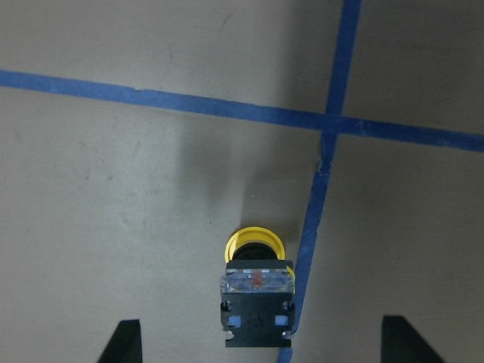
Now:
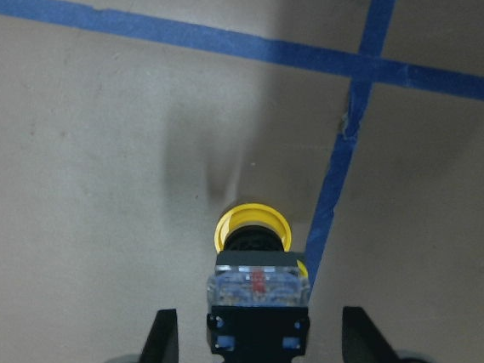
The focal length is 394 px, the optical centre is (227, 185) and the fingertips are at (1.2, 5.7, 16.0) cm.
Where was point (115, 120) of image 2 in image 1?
[149, 166]
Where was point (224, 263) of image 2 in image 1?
[233, 267]
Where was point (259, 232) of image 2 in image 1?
[259, 247]
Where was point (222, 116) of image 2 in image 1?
[228, 161]
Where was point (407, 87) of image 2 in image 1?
[363, 136]
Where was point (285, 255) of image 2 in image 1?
[277, 261]
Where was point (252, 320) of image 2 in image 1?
[251, 302]
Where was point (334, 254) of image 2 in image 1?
[320, 266]
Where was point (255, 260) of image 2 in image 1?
[255, 265]
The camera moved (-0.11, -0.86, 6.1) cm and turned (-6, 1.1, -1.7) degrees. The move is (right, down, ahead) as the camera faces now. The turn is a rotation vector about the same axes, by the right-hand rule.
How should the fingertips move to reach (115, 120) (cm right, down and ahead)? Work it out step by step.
In image 1: (149, 166)
Lens distortion: small
Without the rotation = (149, 166) rotated by (6, -1.1, 1.7) degrees = (141, 122)
Parallax in x = 141 - 115 = 26 px
Pixels from centre = 141 - 227 = -86 px
Depth = (focal length * move right - pixels from centre * move ahead) / parallax = (394 * (-0.11) - (-86) * 6.1) / 26 = (-43.34 - (-524.6)) / 26 = 481.26 / 26 = 18.5 cm
Right of the camera = (x - centre x) * depth / focal length = (115 - 227) * 18.5 / 394 = -5.3 cm
Down from the camera = (y - centre y) * depth / focal length = (120 - 185) * 18.5 / 394 = -3.1 cm
Offset = (right, down, depth) - fingertips = (-5.3, -3.1, 18.5) - (1.2, 5.7, 16.0) = (-6.5, -8.8, 2.5) cm
Between the fingers? no
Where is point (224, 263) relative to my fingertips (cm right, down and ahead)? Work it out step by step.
In image 1: (233, 267)
Lens distortion: small
Without the rotation = (233, 267) rotated by (6, -1.1, 1.7) degrees = (224, 225)
Parallax in y = 225 - 263 = -38 px
Pixels from centre = 225 - 185 = 40 px
Depth = (focal length * move down - pixels from centre * move ahead) / parallax = (394 * (-0.86) - 40 * 6.1) / (-38) = (-338.84 - 244) / (-38) = -582.84 / (-38) = 15.3 cm
Right of the camera = (x - centre x) * depth / focal length = (224 - 227) * 15.3 / 394 = -0.1 cm
Down from the camera = (y - centre y) * depth / focal length = (263 - 185) * 15.3 / 394 = 3.0 cm
Offset = (right, down, depth) - fingertips = (-0.1, 3.0, 15.3) - (1.2, 5.7, 16.0) = (-1.3, -2.7, -0.7) cm
Between the fingers? no
